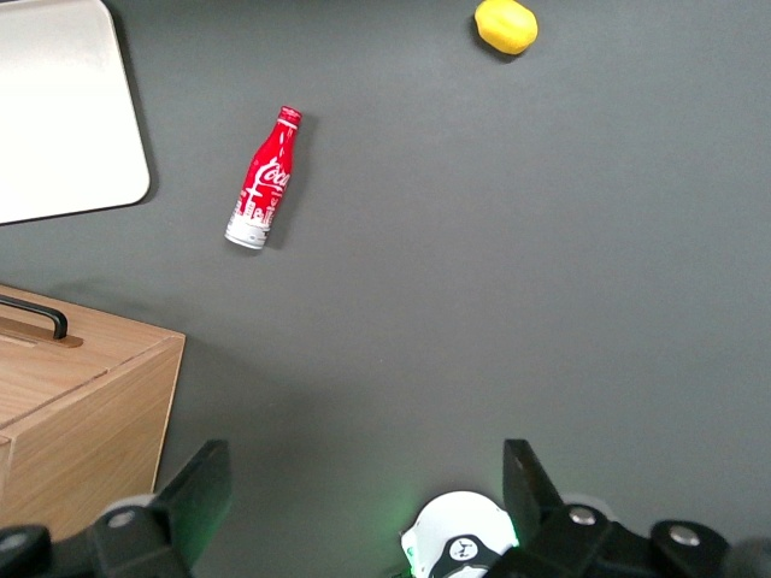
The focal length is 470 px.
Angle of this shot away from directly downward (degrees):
9
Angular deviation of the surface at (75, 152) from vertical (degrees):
89
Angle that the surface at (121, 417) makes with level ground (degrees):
89
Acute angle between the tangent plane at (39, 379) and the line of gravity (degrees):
2
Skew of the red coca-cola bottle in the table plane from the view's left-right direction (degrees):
68
